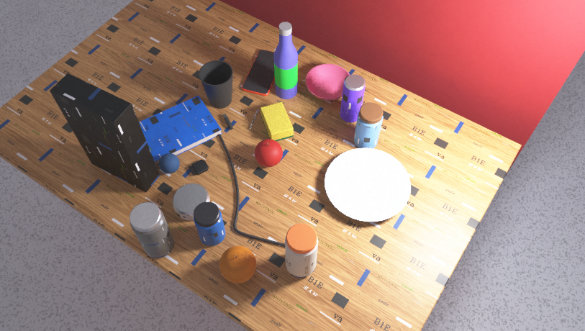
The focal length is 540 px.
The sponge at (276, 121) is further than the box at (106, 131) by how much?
0.8 feet.
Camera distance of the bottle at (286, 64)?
4.4 feet.
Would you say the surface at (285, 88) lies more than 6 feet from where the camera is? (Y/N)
N.
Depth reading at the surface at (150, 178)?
4.2 feet.
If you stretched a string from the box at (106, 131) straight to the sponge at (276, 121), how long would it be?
1.4 feet.
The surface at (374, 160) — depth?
4.4 feet.
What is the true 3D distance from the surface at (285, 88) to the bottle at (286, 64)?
0.3 feet.
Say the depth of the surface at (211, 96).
4.5 feet.
